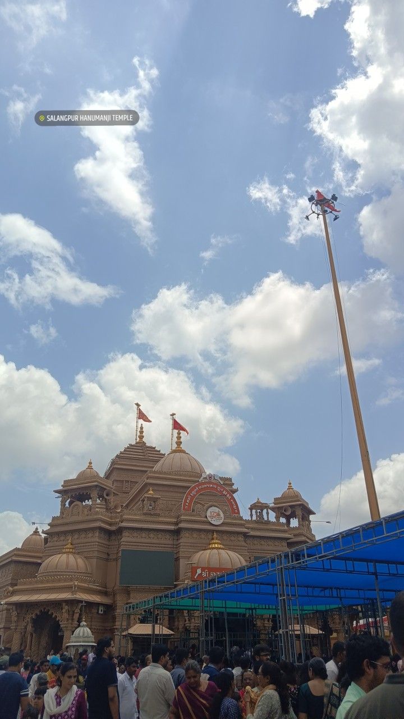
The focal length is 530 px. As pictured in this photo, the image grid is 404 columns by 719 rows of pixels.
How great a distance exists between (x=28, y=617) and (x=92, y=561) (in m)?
5.12

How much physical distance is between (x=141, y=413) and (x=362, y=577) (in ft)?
121

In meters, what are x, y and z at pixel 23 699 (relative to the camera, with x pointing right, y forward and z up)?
(-2.22, 6.57, -4.23)

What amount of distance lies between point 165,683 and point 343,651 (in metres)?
2.88

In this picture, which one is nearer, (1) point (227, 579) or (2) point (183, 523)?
(1) point (227, 579)

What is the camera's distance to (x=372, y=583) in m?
21.4

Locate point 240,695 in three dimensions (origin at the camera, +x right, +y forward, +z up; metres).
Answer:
(0.59, 8.12, -5.16)

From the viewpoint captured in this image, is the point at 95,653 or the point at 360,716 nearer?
the point at 360,716

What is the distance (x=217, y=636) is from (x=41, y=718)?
983 inches

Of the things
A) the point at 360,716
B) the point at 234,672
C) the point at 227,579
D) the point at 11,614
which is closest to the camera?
the point at 360,716

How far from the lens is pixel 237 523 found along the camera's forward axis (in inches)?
1453

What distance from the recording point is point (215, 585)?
60.1ft

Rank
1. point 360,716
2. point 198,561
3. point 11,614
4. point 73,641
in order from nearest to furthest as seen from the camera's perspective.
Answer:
point 360,716, point 73,641, point 198,561, point 11,614

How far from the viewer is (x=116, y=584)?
33.9 meters

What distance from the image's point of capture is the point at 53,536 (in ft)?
125

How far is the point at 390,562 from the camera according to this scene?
17625mm

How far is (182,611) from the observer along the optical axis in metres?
30.1

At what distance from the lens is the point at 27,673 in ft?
44.3

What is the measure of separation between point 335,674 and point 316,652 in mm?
24410

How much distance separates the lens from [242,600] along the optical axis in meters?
24.9

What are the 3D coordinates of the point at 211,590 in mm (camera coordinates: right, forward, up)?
(316, 18031, -7892)

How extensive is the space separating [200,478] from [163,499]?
3.22 meters
